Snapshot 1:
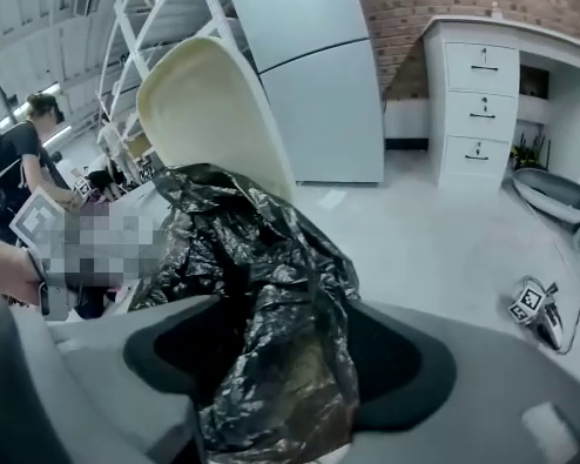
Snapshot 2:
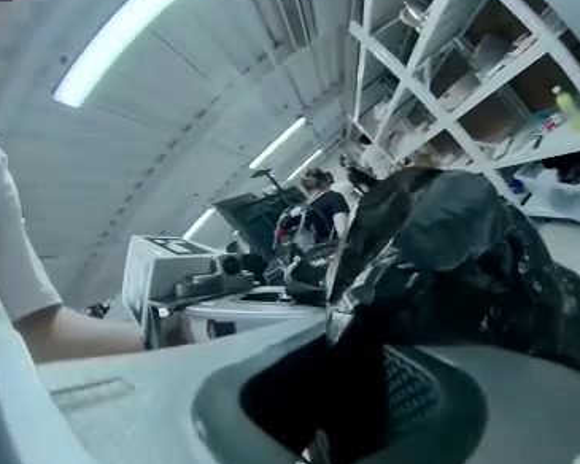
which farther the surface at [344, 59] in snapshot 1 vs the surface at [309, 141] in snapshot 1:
the surface at [309, 141] in snapshot 1
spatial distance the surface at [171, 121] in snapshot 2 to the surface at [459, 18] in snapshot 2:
2.758 metres
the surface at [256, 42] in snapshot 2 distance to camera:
2.112 metres
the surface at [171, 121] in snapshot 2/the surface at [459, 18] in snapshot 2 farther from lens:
the surface at [171, 121] in snapshot 2
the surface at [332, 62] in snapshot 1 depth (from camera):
0.514 metres
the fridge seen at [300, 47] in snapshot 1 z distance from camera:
0.505 metres
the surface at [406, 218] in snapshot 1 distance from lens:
0.688 metres
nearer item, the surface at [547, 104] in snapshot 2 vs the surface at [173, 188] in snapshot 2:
the surface at [547, 104] in snapshot 2
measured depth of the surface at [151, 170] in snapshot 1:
1.820 metres
